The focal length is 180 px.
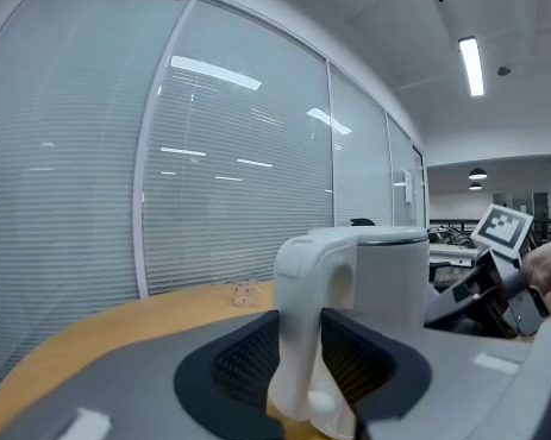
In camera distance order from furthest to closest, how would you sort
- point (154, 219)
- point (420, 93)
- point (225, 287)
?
point (420, 93), point (225, 287), point (154, 219)

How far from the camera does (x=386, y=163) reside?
1.722m

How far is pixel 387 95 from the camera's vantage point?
189.9 centimetres

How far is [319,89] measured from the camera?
1131 mm

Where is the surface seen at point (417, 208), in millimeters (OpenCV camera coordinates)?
(2400, -213, 2497)

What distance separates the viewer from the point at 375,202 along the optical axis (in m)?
1.536

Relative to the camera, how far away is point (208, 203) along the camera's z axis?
0.759m

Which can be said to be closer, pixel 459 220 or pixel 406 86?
pixel 406 86

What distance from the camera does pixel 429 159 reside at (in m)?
2.861

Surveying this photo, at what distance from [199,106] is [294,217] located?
728 mm

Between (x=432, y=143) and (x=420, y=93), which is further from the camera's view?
(x=432, y=143)

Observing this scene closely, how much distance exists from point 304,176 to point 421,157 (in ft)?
11.619

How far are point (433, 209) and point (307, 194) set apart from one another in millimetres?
3967

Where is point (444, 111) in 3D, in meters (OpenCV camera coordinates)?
(3.387, -2.343, 2.410)

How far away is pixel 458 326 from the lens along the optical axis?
127 millimetres

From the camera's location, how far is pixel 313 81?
3.618 feet

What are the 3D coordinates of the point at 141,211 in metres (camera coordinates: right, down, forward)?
(-0.504, -0.035, 0.609)

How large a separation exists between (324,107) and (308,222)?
85.7 cm

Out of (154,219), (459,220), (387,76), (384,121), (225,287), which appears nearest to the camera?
(154,219)

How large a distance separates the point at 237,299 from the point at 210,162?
1.859ft

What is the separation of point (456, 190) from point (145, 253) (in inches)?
193.80

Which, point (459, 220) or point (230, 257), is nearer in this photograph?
point (230, 257)

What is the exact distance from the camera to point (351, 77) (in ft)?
4.508
